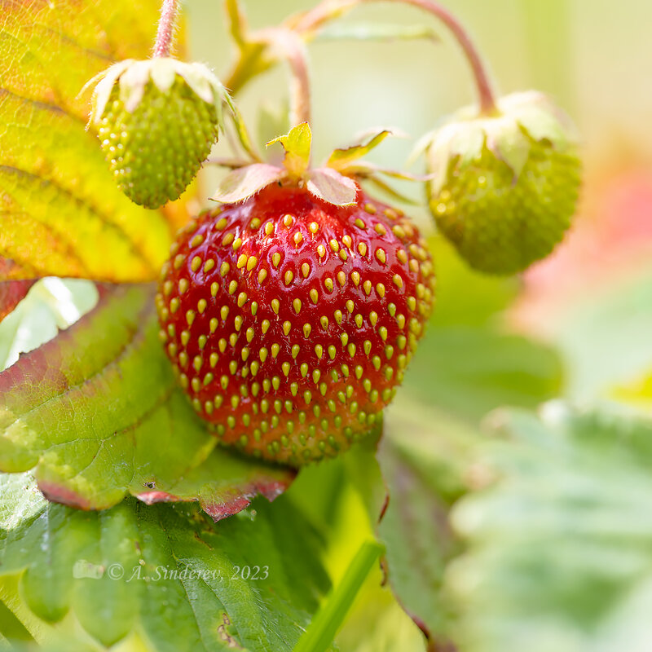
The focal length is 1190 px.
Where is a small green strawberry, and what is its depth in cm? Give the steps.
Location: (504, 182)
Edge pixels: (483, 270), (527, 93)
Size in the image = sqrt((527 - 483)^2 + (270 - 93)^2) = 182 px
Physical size ≈ 1.5 cm
Depth = focal length * physical size / size in the image = 1190 * 1.5 / 182 = 9.8 cm
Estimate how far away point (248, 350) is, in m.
0.085
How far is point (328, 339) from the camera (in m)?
0.085
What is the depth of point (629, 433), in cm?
12.0
